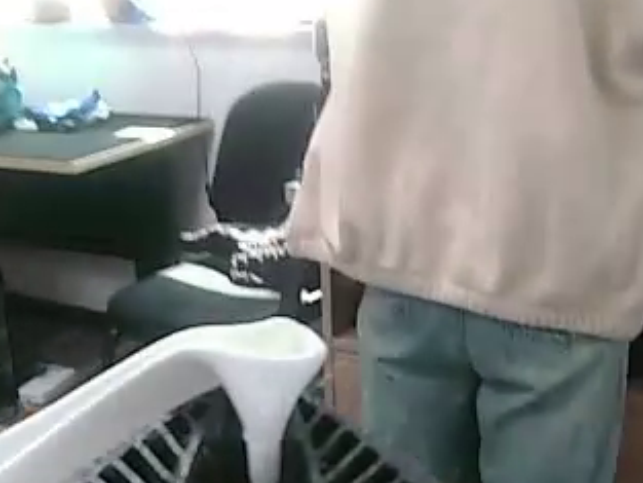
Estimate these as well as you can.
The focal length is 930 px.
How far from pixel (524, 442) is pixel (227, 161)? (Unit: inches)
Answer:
56.4 inches.
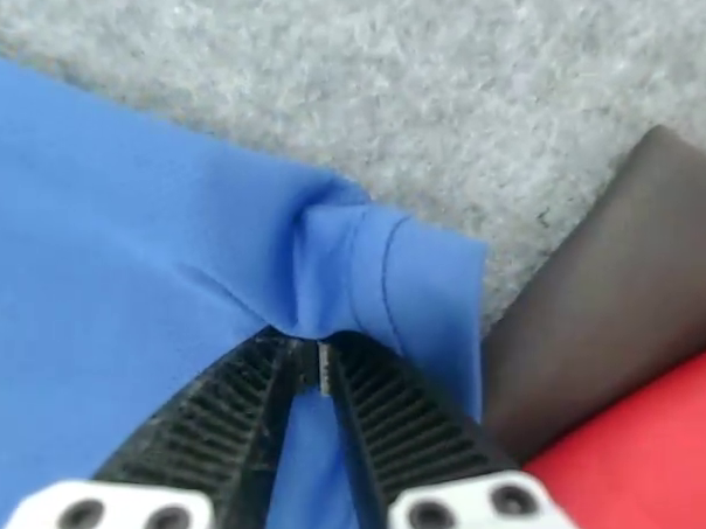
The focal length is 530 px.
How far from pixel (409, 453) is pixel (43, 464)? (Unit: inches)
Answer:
3.5 inches.
